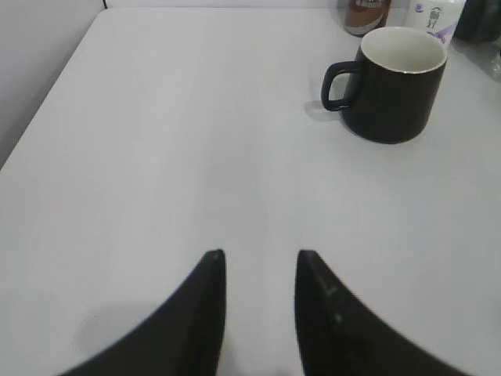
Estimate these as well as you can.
How wide must the gripper open to fit around the black cup?
approx. 4.0 inches

